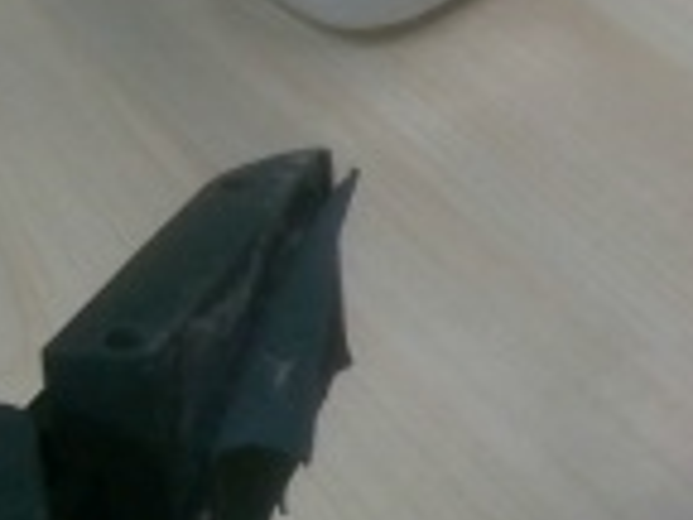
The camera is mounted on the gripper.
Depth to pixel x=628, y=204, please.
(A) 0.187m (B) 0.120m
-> A
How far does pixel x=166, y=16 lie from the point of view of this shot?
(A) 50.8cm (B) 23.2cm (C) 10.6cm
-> B
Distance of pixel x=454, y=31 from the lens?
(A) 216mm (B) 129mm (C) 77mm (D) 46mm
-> A
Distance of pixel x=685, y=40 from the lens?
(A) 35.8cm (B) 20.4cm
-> B
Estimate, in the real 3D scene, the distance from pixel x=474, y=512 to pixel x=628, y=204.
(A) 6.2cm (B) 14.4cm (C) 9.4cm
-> A
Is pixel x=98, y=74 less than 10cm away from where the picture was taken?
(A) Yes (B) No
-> B
